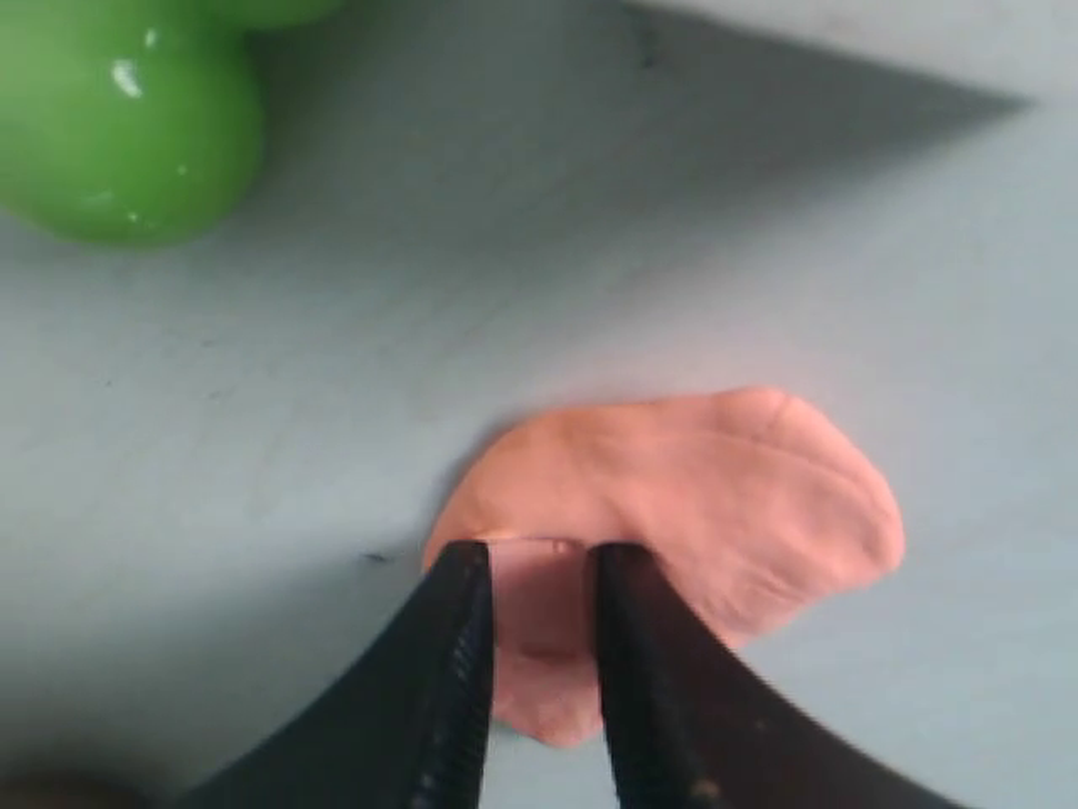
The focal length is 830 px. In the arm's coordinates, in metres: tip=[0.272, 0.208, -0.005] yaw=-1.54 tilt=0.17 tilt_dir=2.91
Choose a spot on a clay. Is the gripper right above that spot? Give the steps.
Clay: at (765, 514)
Spot straight below the gripper: (547, 605)
Error right in the image ≈ 0.028 m
Error up in the image ≈ 0.019 m
Image right, in the arm's axes = (cos(yaw), sin(yaw)) = (cos(-1.54), sin(-1.54)) = (0.031, -1.000)
Image up, in the arm's axes = (-sin(yaw), cos(yaw)) = (1.000, 0.031)
Move = error right × image right + error up × image up = 0.028 × (0.031, -1.000) + 0.019 × (1.000, 0.031) = (0.020, -0.027) m
Goal = tip + move = (0.272, 0.208) + (0.020, -0.027) = (0.292, 0.181) m
Distance to move = √(0.020² + (-0.027)²) = 0.034 m
Lined up (within 0.02 m)? 0.034 ≥ 0.02, so no
